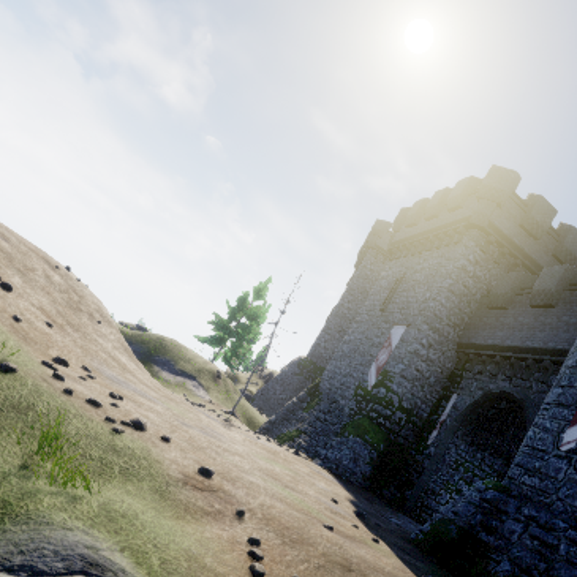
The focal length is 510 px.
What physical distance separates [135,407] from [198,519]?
15.4 ft

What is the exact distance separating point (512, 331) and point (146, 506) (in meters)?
18.7

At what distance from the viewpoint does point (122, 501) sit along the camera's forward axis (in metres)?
6.04

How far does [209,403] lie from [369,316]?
10.9m

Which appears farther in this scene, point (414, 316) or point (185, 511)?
point (414, 316)

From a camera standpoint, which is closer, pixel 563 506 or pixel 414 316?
pixel 563 506

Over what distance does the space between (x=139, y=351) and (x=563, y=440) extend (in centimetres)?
2654

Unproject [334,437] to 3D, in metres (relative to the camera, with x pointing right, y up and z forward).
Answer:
(2.30, -7.43, 24.26)

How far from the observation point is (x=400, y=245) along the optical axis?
3295 cm

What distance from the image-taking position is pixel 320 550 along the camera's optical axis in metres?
7.47

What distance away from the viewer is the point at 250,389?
52532mm

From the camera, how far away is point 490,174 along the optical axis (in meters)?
25.3

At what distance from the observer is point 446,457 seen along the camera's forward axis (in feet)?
69.9

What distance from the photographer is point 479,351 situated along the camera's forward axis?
73.8 feet

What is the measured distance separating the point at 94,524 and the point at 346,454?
17.8m

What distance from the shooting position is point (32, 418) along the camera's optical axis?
776cm

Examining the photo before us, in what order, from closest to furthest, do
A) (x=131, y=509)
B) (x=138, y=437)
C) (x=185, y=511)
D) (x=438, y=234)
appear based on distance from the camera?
(x=131, y=509) → (x=185, y=511) → (x=138, y=437) → (x=438, y=234)

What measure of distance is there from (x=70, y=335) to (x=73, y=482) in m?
8.48

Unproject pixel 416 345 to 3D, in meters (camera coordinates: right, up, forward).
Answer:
(6.32, -2.84, 24.07)

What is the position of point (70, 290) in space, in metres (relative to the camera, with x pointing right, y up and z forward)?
(-6.93, -0.23, 17.79)

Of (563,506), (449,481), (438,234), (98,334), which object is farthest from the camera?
(438,234)

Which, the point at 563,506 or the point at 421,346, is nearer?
the point at 563,506

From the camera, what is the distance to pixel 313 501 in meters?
11.3
